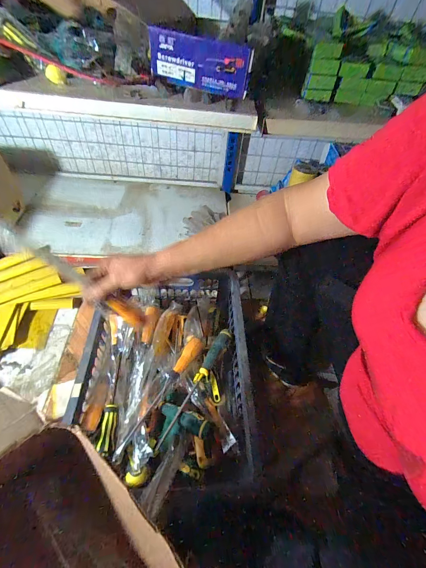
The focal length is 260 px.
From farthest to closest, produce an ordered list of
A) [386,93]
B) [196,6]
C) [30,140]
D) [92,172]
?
1. [92,172]
2. [30,140]
3. [196,6]
4. [386,93]

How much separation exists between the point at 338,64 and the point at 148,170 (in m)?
0.672

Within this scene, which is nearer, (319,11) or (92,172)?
(319,11)

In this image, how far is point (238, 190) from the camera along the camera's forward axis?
3.409 feet

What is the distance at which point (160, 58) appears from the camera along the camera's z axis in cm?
44.9

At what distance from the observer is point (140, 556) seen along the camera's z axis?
263 millimetres

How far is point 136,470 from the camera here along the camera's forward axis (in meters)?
0.412

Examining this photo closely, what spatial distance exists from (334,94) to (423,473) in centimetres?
64.5

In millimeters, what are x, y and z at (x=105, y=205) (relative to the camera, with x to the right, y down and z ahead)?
(-356, -260, 857)

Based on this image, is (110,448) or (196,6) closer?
(110,448)

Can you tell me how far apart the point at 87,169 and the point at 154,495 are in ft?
3.253

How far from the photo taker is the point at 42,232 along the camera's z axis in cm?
73.3

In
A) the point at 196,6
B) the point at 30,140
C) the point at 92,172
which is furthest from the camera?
the point at 92,172

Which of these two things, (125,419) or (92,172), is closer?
(125,419)

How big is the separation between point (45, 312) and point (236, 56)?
708 millimetres

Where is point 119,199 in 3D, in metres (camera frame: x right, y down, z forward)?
(-0.319, -0.288, 0.884)

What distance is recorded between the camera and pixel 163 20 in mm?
582

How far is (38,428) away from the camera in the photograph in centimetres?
24.5

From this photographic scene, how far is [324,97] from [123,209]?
637mm

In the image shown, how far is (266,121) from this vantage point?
18.99 inches

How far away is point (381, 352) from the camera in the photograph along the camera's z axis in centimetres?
29.3

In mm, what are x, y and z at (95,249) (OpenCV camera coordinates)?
(-340, -101, 749)

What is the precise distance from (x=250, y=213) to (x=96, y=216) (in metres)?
0.629
